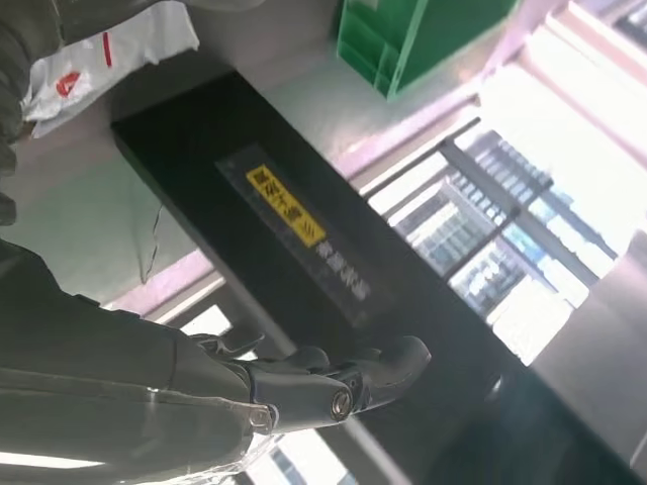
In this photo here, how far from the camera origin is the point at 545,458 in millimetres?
326

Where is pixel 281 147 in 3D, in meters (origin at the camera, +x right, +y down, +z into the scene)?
(-0.041, -0.092, 0.419)

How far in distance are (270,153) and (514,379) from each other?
289 mm

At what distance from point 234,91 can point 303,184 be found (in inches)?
5.10

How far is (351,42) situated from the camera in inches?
22.54

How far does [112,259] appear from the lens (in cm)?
60.5

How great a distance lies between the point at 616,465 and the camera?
1.094 ft

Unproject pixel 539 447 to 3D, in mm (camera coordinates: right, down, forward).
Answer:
(164, 155, 329)

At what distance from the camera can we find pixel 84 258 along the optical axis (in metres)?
0.56

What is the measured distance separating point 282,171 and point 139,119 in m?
0.14

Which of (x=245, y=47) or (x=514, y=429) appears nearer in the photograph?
(x=514, y=429)

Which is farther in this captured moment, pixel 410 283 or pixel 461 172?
pixel 461 172

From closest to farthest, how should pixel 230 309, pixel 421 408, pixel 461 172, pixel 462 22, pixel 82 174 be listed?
1. pixel 421 408
2. pixel 82 174
3. pixel 462 22
4. pixel 230 309
5. pixel 461 172

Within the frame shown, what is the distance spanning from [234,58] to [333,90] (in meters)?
0.24

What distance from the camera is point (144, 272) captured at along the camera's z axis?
704mm

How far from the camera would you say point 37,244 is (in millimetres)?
474

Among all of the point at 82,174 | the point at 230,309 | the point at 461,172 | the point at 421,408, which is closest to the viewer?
the point at 421,408

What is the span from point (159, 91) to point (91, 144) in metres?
0.08

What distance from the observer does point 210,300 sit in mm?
2571

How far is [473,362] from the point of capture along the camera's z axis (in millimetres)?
351

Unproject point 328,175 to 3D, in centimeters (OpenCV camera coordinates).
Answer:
(0.4, -6.4, 41.4)

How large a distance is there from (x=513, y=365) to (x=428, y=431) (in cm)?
9.3

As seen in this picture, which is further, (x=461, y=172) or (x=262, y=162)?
(x=461, y=172)
